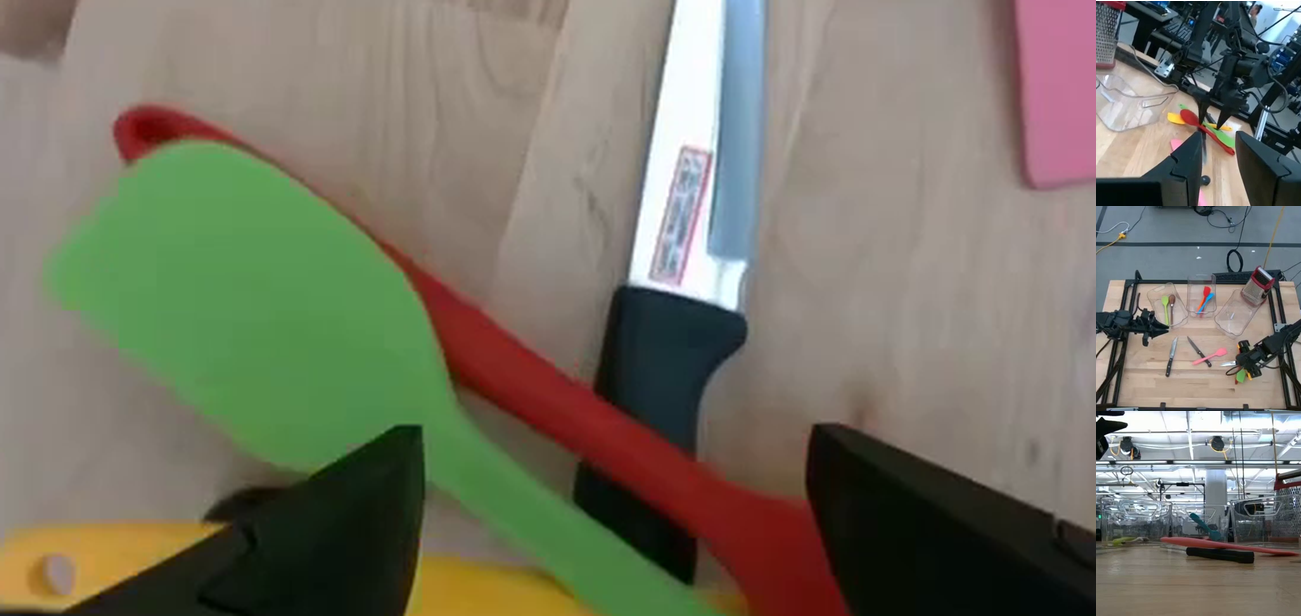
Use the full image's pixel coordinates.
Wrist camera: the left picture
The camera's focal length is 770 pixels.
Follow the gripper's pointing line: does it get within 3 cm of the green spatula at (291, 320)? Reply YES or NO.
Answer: NO
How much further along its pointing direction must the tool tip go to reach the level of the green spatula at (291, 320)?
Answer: 0.018 m
